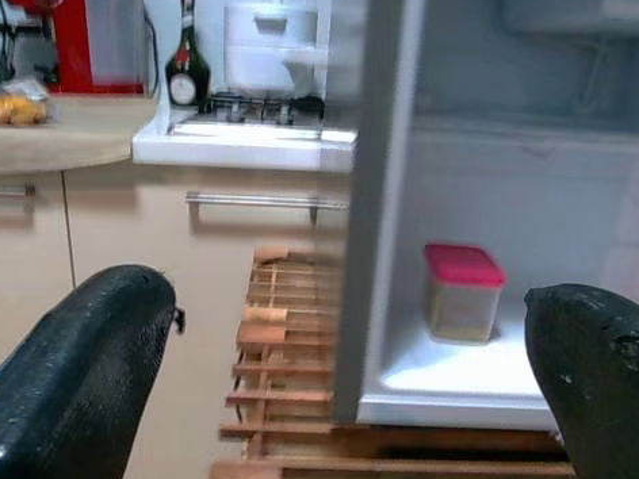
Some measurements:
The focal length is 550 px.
Q: distance camera the red coffee machine at (62, 20)
No need to be exact.
A: Looking through the camera, the red coffee machine at (62, 20) is about 1000 mm away.
Q: In this picture, how far from the camera is the surface at (253, 383)? No need to be exact.
A: From the lens, the surface at (253, 383) is about 525 mm away.
Q: The surface at (248, 172) or the surface at (18, 85): which one is nearer the camera?
A: Weighing the surface at (248, 172) against the surface at (18, 85) for camera distance, the nearer is the surface at (248, 172).
Q: Which is nearer to the camera, would you say: the bottle at (187, 58) or the surface at (138, 177)?
A: Between the bottle at (187, 58) and the surface at (138, 177), the one closer to the camera is the surface at (138, 177).
Q: Camera-to-gas hob at (253, 106) range? No need to be exact.
A: Along the camera's viewing axis, the gas hob at (253, 106) is 1010 mm out.
